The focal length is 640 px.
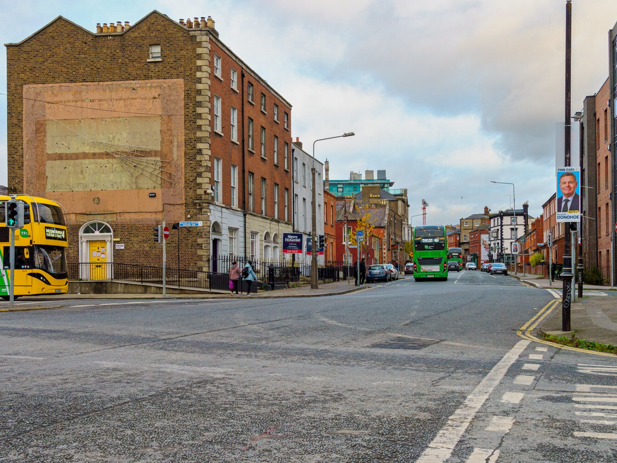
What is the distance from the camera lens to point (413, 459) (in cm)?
434

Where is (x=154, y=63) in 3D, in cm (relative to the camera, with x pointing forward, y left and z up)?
(3276, 797, 865)

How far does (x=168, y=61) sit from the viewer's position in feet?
107

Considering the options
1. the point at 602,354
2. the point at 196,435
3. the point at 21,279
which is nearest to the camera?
the point at 196,435

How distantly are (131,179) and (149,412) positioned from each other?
2813 centimetres

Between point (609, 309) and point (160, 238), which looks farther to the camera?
point (160, 238)

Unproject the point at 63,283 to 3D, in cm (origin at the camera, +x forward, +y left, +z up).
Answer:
(2718, 1046, -222)

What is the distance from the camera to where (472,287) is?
34.9 metres

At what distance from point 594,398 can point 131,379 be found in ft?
16.4

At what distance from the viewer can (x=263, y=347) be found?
10432 mm

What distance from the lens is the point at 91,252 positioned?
32.5m

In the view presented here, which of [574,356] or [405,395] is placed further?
[574,356]

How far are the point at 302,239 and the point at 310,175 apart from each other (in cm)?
2021

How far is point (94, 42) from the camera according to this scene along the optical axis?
33.1 metres

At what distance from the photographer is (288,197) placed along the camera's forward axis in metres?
47.4

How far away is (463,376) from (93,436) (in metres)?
4.39

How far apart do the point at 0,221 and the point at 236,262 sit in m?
10.5

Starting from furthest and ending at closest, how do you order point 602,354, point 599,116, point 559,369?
point 599,116 → point 602,354 → point 559,369

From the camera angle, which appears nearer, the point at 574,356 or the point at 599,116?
the point at 574,356

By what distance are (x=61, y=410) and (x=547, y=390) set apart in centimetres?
486

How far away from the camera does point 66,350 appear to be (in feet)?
32.9

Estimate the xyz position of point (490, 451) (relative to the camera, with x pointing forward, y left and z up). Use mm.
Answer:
(4524, -1290, -1557)

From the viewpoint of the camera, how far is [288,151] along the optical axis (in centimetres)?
4754
